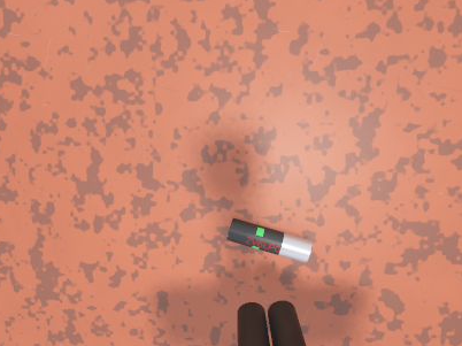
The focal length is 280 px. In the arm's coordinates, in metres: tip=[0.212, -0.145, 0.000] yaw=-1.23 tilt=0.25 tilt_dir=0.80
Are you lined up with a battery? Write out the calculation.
Battery: pixel (270, 240)
Spot straight below the gripper: (266, 263)
Gap right in the image ≈ 0.004 m
Gap up in the image ≈ 0.019 m
Image right, in the arm's axes = (cos(yaw), sin(yaw)) = (cos(-1.23), sin(-1.23)) = (0.334, -0.942)
Image up, in the arm's axes = (-sin(yaw), cos(yaw)) = (0.942, 0.334)
Move = gap right * image right + gap up * image up = 0.004 * (0.334, -0.942) + 0.019 * (0.942, 0.334) = (0.019, 0.003) m
New position = tip + move = (0.212, -0.145) + (0.019, 0.003) = (0.231, -0.142) m
Length of the move = sqrt(0.019^2 + 0.003^2) = 0.019 m
Lined up (within 0.02 m)? 0.019 < 0.02, so yes
